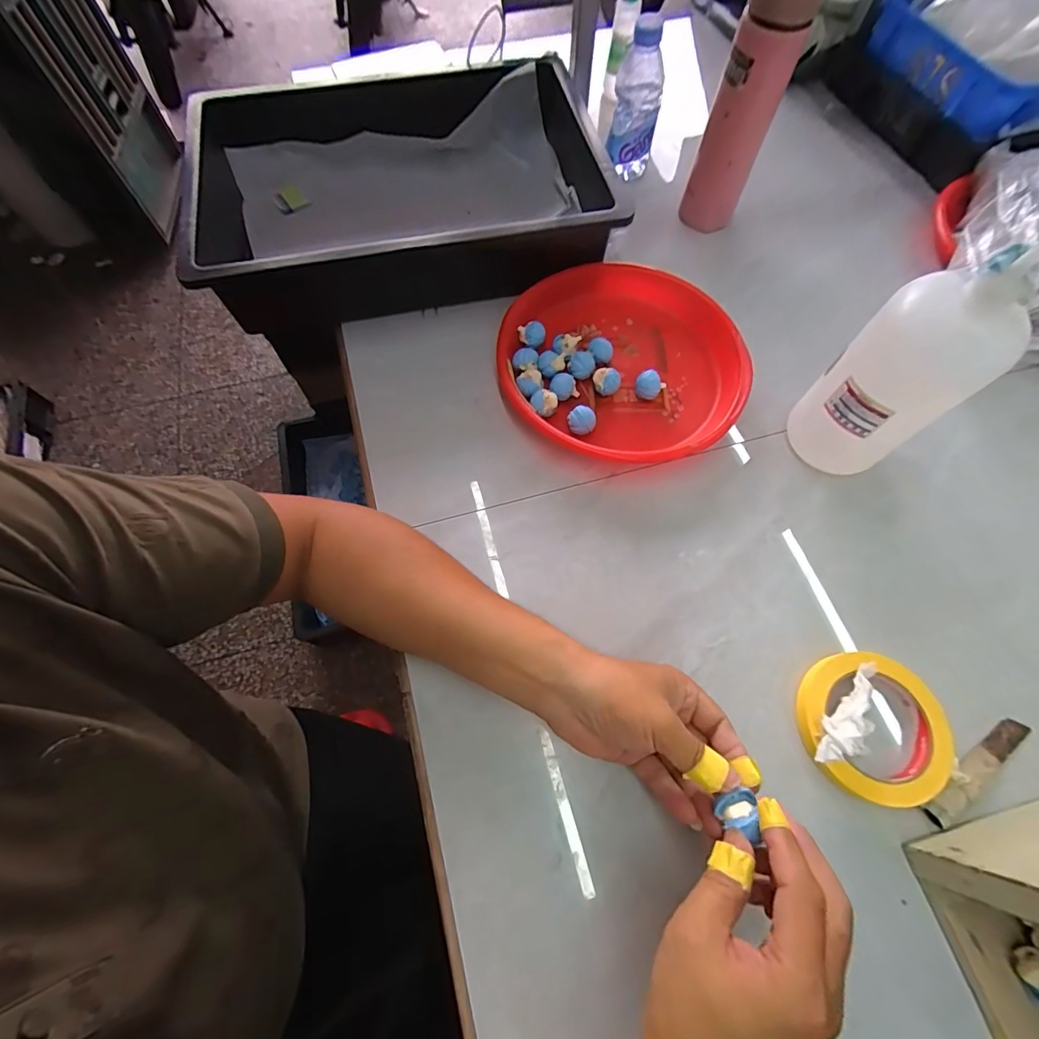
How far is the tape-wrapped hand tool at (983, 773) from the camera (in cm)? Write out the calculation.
Opposite edges: (1018, 722), (932, 822)
Actual size parallel to the image plane ≈ 10.4 cm
Apparent size = √((1018 - 932)² + (822 - 722)²) = 132 px
Focal length ≈ 470 px
Distance from the camera = focal length × actual size / apparent size = 470 × 10.4 / 132 = 37.0 cm
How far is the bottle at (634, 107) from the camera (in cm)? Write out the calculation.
Opposite edges: (651, 14), (625, 180)
Actual size parallel to the image plane ≈ 20.8 cm
Apparent size = √((651 - 625)² + (180 - 14)²) = 168 px
Distance from the camera = focal length × actual size / apparent size = 470 × 20.8 / 168 = 58.2 cm
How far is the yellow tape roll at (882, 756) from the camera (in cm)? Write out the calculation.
Opposite edges: (798, 729), (951, 729)
Actual size parallel to the image plane ≈ 12.1 cm
Apparent size = 951 - 798 = 153 px
Distance from the camera = focal length × actual size / apparent size = 470 × 12.1 / 153 = 37.2 cm
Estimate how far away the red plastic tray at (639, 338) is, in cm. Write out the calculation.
Opposite edges: (495, 365), (753, 365)
Actual size parallel to the image plane ≈ 27.6 cm
Apparent size = 753 - 495 = 258 px
Distance from the camera = focal length × actual size / apparent size = 470 × 27.6 / 258 = 50.3 cm
